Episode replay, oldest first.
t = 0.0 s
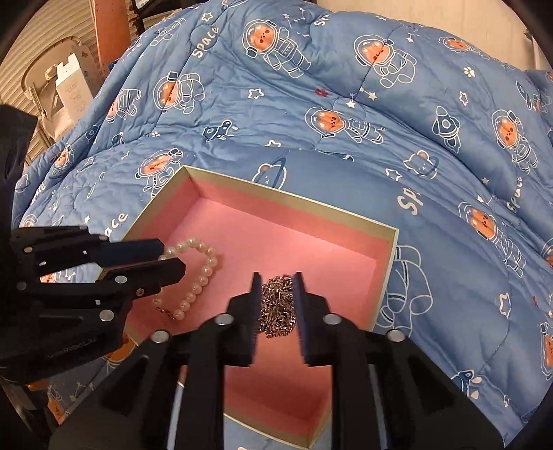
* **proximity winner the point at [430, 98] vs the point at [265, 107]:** the point at [430, 98]
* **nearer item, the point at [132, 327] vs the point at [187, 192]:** the point at [132, 327]
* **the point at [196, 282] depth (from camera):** 0.172 meters
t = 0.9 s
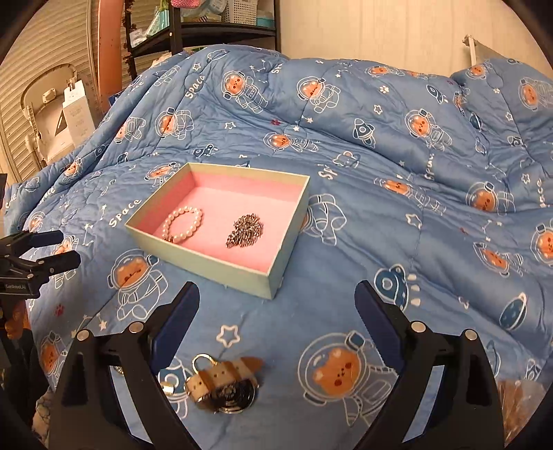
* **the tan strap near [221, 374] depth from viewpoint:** 0.110 meters
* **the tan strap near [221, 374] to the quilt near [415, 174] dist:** 0.452 meters
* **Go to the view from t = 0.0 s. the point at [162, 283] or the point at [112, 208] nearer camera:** the point at [162, 283]
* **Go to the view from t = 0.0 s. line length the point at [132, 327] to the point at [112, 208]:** 0.189 meters
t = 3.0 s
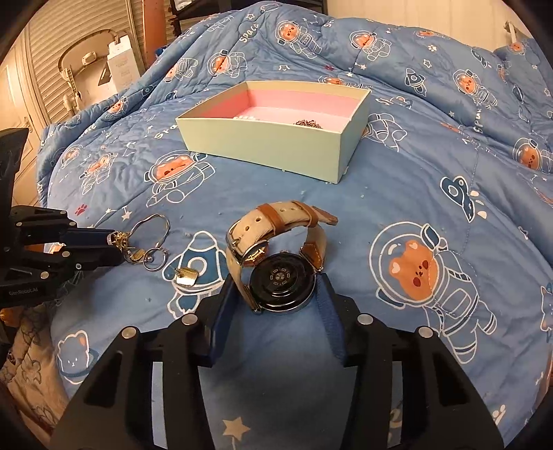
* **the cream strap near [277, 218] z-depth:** 0.088 meters
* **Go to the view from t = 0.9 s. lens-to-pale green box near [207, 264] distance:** 0.188 meters
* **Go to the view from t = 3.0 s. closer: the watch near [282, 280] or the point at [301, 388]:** the point at [301, 388]
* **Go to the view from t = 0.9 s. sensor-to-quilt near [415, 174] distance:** 0.359 meters
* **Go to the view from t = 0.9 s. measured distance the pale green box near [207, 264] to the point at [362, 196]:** 0.214 meters
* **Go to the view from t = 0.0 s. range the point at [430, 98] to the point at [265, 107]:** 0.258 meters
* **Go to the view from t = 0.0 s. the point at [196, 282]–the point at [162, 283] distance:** 0.059 meters
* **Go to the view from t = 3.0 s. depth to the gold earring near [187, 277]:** 0.126 meters
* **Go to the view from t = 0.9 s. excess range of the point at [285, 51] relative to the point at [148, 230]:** 0.790 meters
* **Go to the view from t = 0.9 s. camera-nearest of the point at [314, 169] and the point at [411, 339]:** the point at [411, 339]
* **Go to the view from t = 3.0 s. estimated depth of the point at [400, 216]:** 0.144 meters
